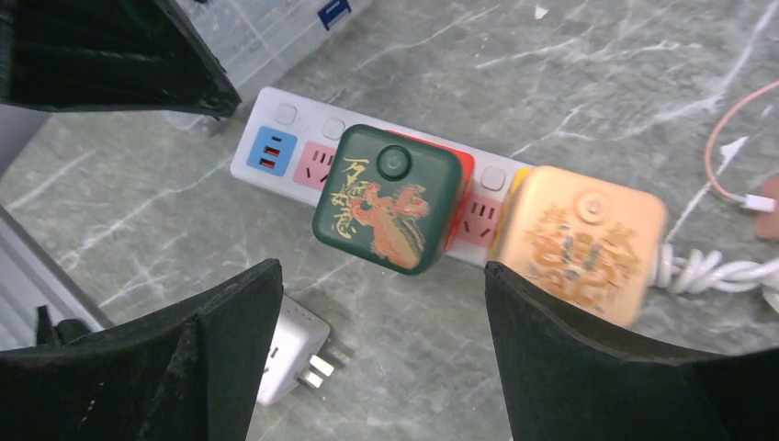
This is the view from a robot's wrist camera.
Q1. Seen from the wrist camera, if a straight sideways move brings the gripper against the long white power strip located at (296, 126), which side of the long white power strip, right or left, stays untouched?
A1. left

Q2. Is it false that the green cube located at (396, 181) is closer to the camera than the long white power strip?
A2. no

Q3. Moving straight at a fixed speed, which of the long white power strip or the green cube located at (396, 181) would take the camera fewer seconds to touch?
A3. the green cube

